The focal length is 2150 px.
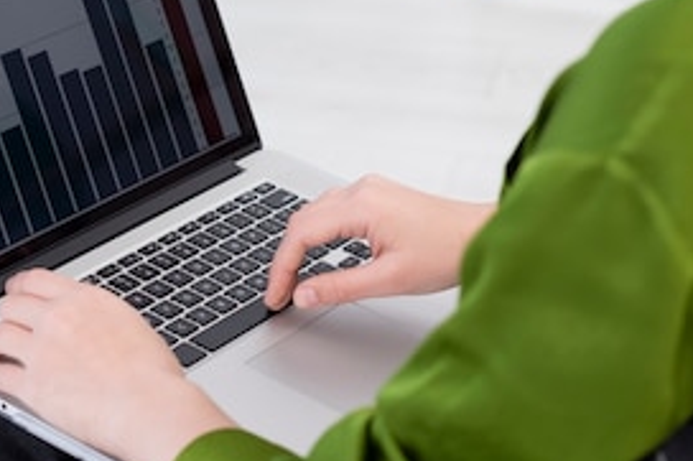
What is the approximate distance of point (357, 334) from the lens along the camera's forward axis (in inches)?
55.2

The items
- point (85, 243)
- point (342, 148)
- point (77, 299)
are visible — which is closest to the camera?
point (77, 299)

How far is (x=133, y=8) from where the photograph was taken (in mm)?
1533

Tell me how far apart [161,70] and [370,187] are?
0.23 meters

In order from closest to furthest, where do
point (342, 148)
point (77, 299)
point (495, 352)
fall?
point (495, 352), point (77, 299), point (342, 148)

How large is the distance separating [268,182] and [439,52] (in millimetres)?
1710

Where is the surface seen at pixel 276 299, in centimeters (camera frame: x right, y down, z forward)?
(-5, 4, 141)

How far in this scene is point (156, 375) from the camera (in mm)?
1201

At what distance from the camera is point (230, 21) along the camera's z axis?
3.34 meters

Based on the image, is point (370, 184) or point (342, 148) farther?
point (342, 148)

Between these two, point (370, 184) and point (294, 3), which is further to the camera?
point (294, 3)

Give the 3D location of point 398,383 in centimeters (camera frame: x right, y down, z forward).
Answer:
(2, 7, 99)

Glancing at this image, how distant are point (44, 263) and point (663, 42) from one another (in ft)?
2.21

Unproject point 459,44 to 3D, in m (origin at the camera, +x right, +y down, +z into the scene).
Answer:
(0.17, -0.29, 3.30)

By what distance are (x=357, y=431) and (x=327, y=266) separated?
483 millimetres

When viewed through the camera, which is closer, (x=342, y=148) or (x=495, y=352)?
(x=495, y=352)

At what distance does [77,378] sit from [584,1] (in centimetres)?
232

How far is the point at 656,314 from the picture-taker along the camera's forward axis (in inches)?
35.1

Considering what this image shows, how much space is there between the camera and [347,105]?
308 centimetres

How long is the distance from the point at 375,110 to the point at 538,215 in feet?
7.11

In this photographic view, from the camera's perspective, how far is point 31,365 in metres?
1.25

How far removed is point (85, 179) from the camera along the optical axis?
1497 millimetres

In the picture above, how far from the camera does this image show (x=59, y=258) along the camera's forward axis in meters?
1.47
